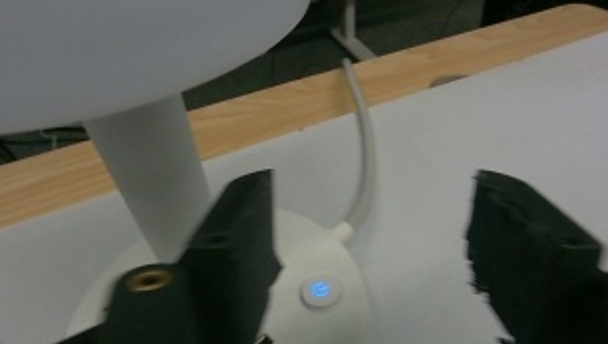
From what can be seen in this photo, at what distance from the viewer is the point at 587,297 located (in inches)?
2.72

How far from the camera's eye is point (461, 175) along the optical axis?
254 millimetres

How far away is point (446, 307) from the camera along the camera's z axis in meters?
0.19

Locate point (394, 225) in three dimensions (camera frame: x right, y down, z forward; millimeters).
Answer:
(49, 29, 230)

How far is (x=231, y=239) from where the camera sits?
7.5 cm

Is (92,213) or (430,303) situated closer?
(430,303)

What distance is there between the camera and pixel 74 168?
0.32 m

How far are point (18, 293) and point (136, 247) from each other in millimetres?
72

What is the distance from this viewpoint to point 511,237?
80 millimetres

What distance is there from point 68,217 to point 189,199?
170 mm

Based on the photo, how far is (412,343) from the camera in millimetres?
179

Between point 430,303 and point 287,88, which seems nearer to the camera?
point 430,303

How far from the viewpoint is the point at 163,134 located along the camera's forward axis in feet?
0.35

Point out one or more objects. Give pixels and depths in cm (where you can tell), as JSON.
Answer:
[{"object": "thin white stem", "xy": [155, 175], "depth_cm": 11.1}, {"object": "white cable", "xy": [364, 150]}]

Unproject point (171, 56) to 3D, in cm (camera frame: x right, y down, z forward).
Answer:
(-2.0, -1.7, 6.7)

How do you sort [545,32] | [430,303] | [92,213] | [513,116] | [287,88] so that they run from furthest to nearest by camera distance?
[545,32]
[287,88]
[513,116]
[92,213]
[430,303]

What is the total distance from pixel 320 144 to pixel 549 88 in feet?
0.60

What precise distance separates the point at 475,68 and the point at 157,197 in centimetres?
34.3
